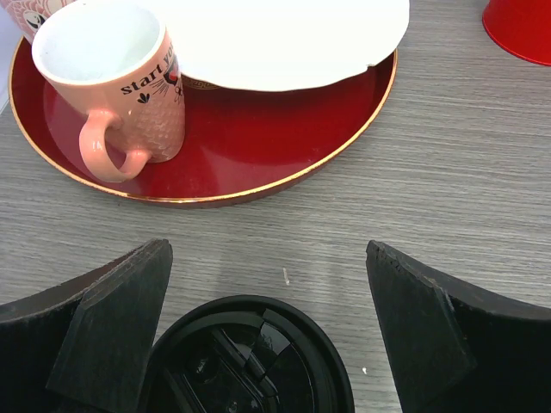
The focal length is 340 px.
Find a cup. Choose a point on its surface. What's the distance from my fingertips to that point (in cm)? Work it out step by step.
Where the fingertips would meet: at (268, 249), depth ≈ 14.9 cm
Cup: at (104, 52), depth ≈ 19.0 cm
Ahead = object depth - fingertip depth = 19.0 - 14.9 = 4.1 cm
Right of the fingertips ≈ -9.4 cm
Down from the fingertips ≈ -10.7 cm
Distance = sqrt(ahead^2 + right^2 + down^2) = sqrt(4.1^2 + (-9.4)^2 + (-10.7)^2) = 14.8 cm
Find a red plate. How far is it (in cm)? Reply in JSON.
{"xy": [253, 144], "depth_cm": 24.9}
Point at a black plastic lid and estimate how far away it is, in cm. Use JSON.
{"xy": [244, 353], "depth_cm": 13.2}
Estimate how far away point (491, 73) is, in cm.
28.5
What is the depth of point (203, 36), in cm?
26.3
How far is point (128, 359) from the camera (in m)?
0.11
